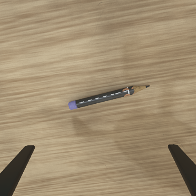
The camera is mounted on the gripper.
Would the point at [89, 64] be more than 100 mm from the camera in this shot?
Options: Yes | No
Yes
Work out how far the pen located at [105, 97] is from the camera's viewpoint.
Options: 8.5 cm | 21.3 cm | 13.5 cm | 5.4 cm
21.3 cm
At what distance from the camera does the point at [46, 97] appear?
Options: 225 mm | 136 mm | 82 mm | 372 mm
225 mm
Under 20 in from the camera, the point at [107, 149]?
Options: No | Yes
Yes
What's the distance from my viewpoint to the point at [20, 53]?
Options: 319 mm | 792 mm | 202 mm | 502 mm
202 mm
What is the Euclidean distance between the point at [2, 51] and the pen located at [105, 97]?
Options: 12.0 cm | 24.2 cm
12.0 cm
